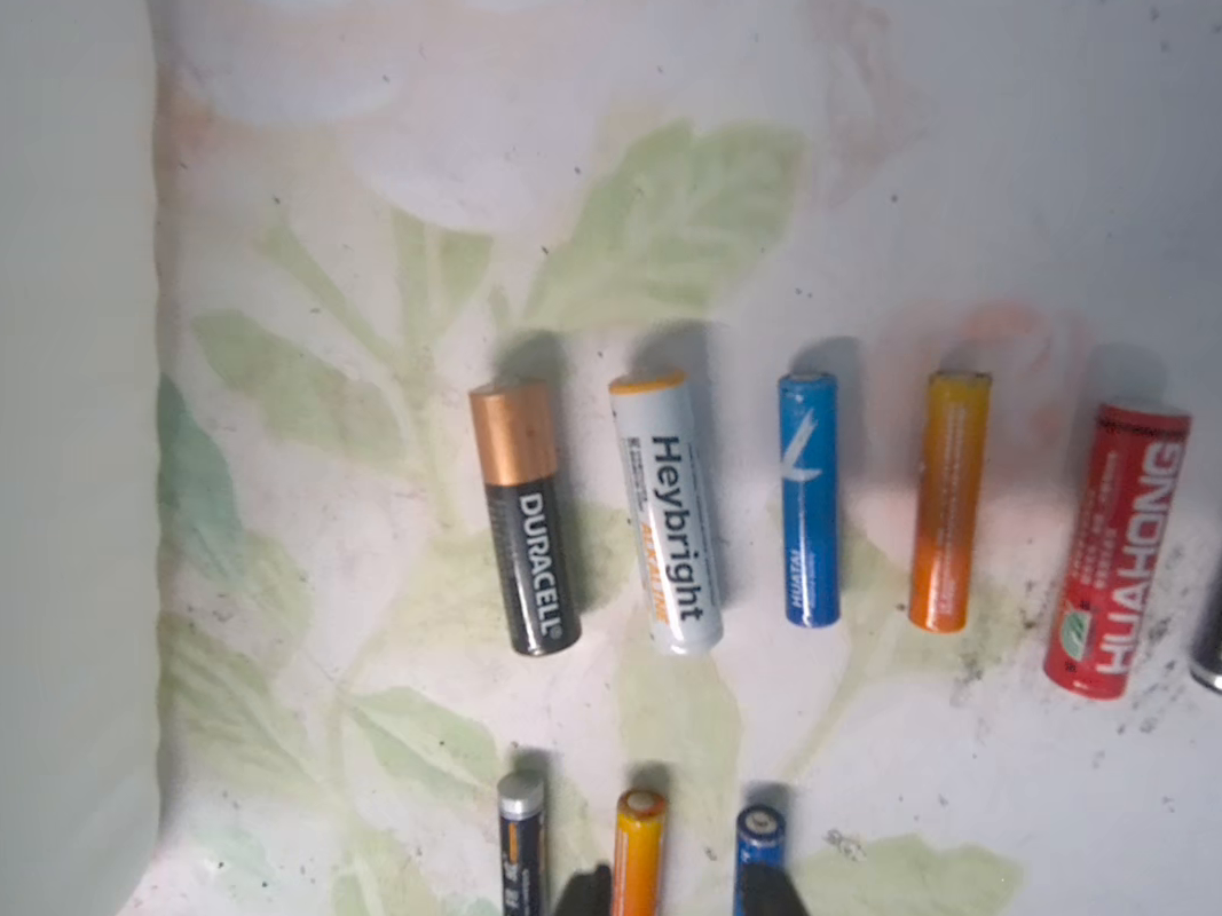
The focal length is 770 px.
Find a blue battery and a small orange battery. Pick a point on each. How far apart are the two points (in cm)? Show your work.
Blue battery: pixel (803, 391), depth ≈ 13.1 cm
Small orange battery: pixel (956, 424), depth ≈ 13.0 cm
Offset across the image ≈ 2.6 cm
Depth offset = 13.1 − 13.0 = 0.1 cm
Total distance = √(offset across the image² + depth offset²) = √(2.6² + 0.1²) = 2.6 cm
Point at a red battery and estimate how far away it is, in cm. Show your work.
Pixel: (1140, 443)
Opposite edges: (1083, 695), (1147, 404)
Size in the image = √((1147 − 1083)² + (695 − 404)²) = 298 px
True size ≈ 4.8 cm
Distance from the camera = focal length × true size / size in the image = 770 × 4.8 / 298 = 12.4 cm
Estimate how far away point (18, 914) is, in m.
0.135
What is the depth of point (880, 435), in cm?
14.1
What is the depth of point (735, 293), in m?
0.138
